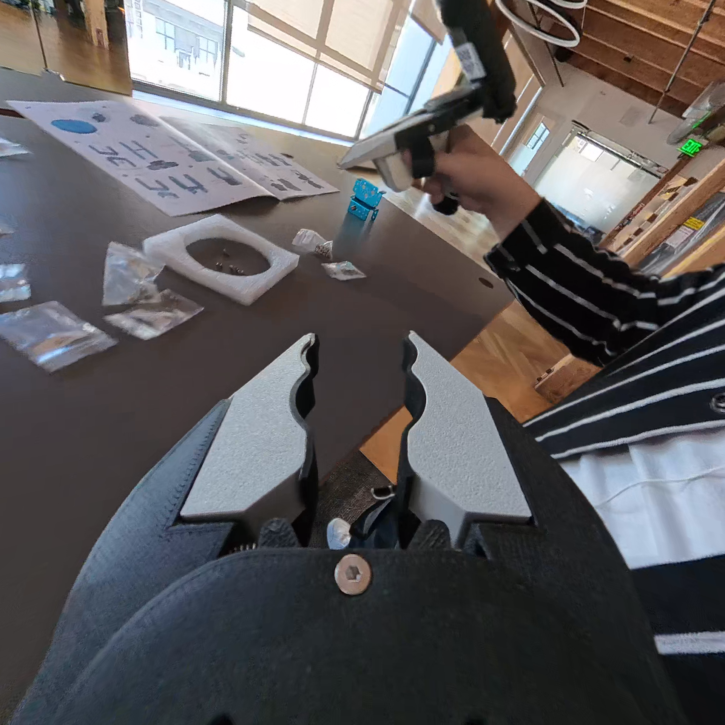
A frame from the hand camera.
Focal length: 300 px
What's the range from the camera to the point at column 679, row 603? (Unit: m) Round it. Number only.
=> 0.14
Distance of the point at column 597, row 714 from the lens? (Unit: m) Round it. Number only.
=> 0.04
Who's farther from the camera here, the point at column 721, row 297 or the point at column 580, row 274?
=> point at column 580, row 274
